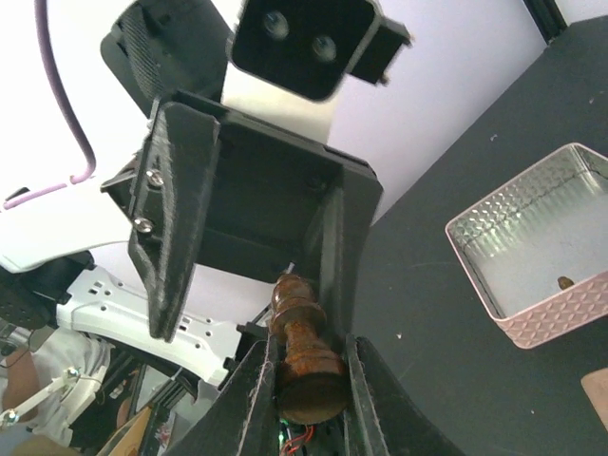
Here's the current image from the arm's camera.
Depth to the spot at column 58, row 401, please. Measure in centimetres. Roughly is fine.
I'd estimate 136 centimetres.
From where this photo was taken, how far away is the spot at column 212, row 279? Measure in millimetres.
The spot at column 212, row 279 sits about 755 millimetres away.
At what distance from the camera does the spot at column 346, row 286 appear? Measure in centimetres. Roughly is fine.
Around 11 centimetres.
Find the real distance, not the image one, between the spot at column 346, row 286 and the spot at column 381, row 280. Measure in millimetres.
About 486 millimetres apart.
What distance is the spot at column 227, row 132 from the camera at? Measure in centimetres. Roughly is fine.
The spot at column 227, row 132 sits about 14 centimetres away.
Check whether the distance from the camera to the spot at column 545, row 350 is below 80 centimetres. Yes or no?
Yes.
